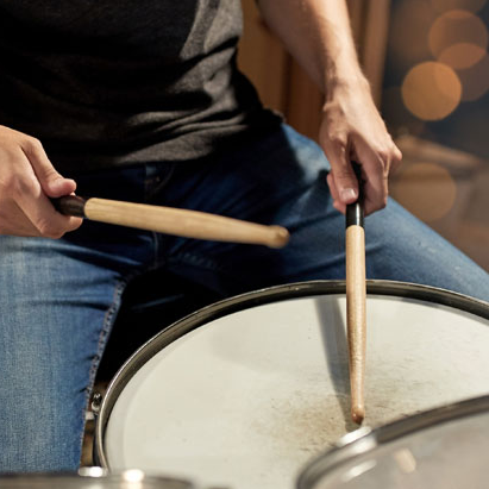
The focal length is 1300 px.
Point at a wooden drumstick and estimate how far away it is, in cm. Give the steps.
Location: (357, 301)
Endpoints: (357, 168), (357, 422)
Size in the image = 422 − 168 = 254 px
True size ≈ 20.4 cm
Depth = focal length × true size ÷ size in the image = 1300 × 20.4 ÷ 254 = 104.4 cm
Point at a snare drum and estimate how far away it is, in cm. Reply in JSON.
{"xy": [299, 388], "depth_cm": 102.0}
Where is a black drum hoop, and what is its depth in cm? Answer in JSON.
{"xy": [293, 294], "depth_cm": 109.8}
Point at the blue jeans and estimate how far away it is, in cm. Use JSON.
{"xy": [85, 274], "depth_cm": 116.7}
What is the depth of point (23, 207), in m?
1.068
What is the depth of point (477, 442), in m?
0.803
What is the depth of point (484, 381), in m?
1.005
